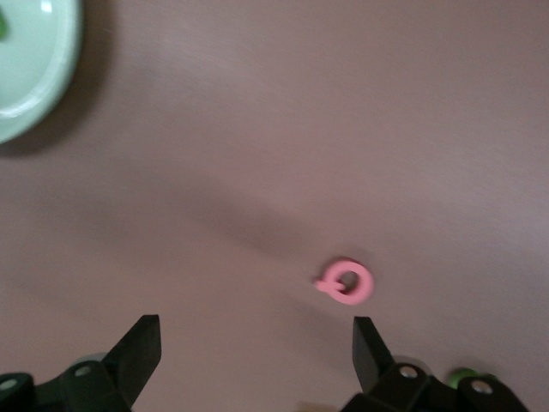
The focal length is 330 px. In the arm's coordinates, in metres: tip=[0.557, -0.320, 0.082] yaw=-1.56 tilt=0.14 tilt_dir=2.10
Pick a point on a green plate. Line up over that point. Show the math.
Green plate: pixel (40, 30)
Going straight down, the gripper lands at: (278, 273)
Error right in the image ≈ -0.166 m
Error up in the image ≈ 0.179 m
Image right, in the arm's axes = (cos(yaw), sin(yaw)) = (cos(-1.56), sin(-1.56)) = (0.011, -1.000)
Image up, in the arm's axes = (-sin(yaw), cos(yaw)) = (1.000, 0.011)
Move = error right × image right + error up × image up = -0.166 × (0.011, -1.000) + 0.179 × (1.000, 0.011) = (0.177, 0.168) m
New position = tip + move = (0.557, -0.320) + (0.177, 0.168) = (0.734, -0.152) m
Length of the move = √(0.177² + 0.168²) = 0.244 m
Already lined up (within 0.02 m)? 0.244 ≥ 0.02, so no
